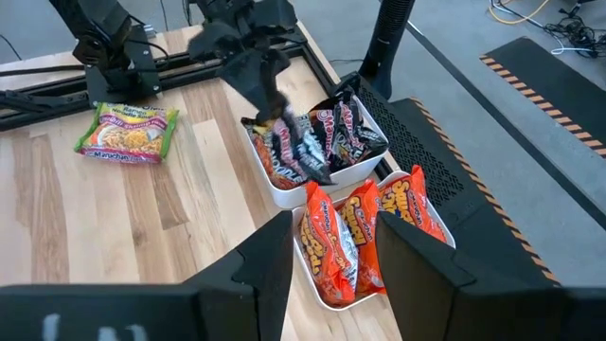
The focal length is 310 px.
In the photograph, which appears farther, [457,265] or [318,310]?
[318,310]

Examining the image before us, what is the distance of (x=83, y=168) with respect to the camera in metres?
0.503

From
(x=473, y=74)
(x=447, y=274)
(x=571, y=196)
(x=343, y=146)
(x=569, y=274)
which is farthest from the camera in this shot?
(x=473, y=74)

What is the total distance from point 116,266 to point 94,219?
0.089 meters

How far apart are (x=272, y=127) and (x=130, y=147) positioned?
0.240 metres

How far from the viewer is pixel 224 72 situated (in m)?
0.387

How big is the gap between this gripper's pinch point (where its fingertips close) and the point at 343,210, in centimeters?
31.5

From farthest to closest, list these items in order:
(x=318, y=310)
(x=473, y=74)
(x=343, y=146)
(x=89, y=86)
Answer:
(x=473, y=74) → (x=89, y=86) → (x=343, y=146) → (x=318, y=310)

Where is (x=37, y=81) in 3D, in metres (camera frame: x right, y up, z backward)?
(-0.513, 0.172, -0.574)

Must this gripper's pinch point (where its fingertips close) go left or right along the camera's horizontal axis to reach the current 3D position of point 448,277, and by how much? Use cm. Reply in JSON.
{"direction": "right", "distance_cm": 1.8}

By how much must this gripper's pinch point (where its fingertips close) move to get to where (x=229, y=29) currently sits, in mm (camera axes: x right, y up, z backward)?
(-97, 179, -232)

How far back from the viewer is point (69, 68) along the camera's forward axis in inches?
23.44

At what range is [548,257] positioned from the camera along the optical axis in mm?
1356

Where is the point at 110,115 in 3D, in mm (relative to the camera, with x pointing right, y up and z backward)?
(-331, 96, -510)

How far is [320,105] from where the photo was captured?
47.6 cm

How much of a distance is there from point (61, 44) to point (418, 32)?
2.294 metres

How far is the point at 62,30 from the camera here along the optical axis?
6.168 ft

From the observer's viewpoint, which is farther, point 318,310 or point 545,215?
point 545,215

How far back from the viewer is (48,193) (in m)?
0.476

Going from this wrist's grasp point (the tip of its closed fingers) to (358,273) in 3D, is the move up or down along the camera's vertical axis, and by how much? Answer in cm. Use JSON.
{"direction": "down", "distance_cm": 10.5}

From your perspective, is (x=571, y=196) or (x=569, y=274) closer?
(x=569, y=274)

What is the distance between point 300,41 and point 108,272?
565 millimetres

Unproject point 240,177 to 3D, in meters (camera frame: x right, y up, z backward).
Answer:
(-0.111, -0.009, -0.520)

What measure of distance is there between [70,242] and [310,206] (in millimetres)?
364

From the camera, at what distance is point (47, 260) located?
42.7cm

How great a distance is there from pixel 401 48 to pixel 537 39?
3.436 feet

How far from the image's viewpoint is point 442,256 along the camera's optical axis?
71mm
